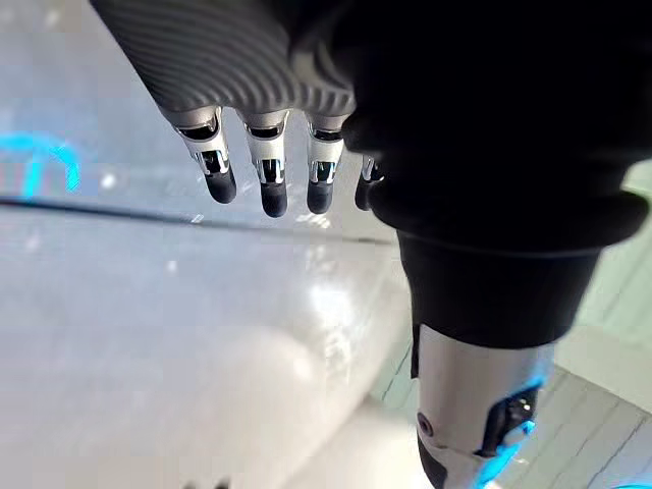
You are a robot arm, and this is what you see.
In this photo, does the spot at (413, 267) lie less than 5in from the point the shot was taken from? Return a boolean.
true
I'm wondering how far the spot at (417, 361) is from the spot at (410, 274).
1in
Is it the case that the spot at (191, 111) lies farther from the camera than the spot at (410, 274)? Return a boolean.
true
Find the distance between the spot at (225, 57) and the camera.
3in
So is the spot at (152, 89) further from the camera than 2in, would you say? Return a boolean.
true
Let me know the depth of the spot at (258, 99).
3in
